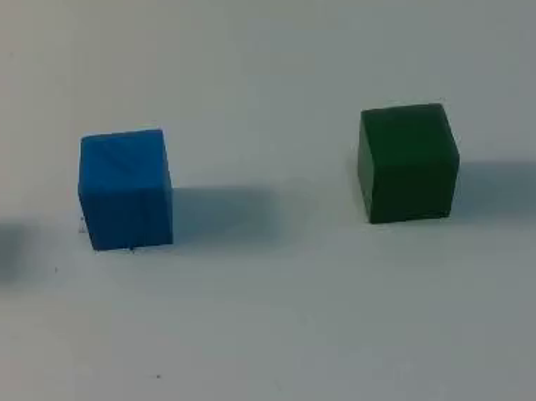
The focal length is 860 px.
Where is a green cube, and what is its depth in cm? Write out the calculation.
Position in the image: (409, 161)
Endpoints: (403, 107), (413, 219)
Size in the image = √((413 − 403)² + (219 − 107)²) = 112 px
True size ≈ 6.7 cm
Depth = focal length × true size ÷ size in the image = 860 × 6.7 ÷ 112 = 51.4 cm
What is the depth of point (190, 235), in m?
0.524
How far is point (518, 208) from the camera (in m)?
0.519
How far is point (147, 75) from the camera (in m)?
0.630
